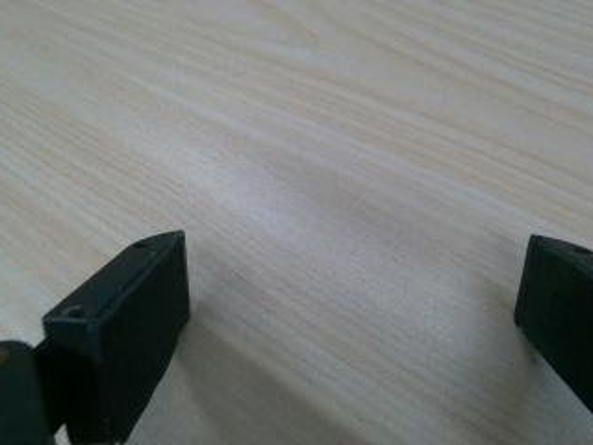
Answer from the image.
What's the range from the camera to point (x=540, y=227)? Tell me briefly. Point (x=540, y=227) sits 112 millimeters from the camera.
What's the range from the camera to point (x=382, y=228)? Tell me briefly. Point (x=382, y=228) sits 114 millimeters from the camera.
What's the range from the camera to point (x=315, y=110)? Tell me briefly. Point (x=315, y=110) sits 136 millimeters from the camera.
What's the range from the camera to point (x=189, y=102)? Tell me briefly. Point (x=189, y=102) sits 140 millimeters from the camera.
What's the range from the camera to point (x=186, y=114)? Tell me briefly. Point (x=186, y=114) sits 137 millimeters from the camera.
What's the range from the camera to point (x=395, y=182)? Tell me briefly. Point (x=395, y=182) sits 121 millimeters from the camera.
